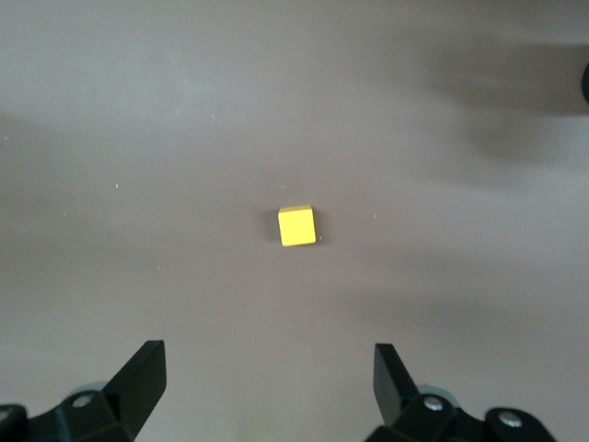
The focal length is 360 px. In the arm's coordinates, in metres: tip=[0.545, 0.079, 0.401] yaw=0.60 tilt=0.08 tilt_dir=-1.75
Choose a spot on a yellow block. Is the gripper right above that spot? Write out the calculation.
Yellow block: at (295, 220)
Spot straight below the gripper: (299, 222)
Gap right in the picture ≈ -0.006 m
Gap up in the picture ≈ 0.003 m
Picture right, in the arm's axes = (cos(yaw), sin(yaw)) = (cos(0.60), sin(0.60)) = (0.825, 0.565)
Picture up, in the arm's axes = (-sin(yaw), cos(yaw)) = (-0.565, 0.825)
Move = gap right × picture right + gap up × picture up = -0.006 × (0.825, 0.565) + 0.003 × (-0.565, 0.825) = (-0.007, -0.001) m
New position = tip + move = (0.545, 0.079) + (-0.007, -0.001) = (0.538, 0.078) m
Distance to move = √((-0.007)² + (-0.001)²) = 0.007 m
Lined up (within 0.02 m)? 0.007 < 0.02, so yes
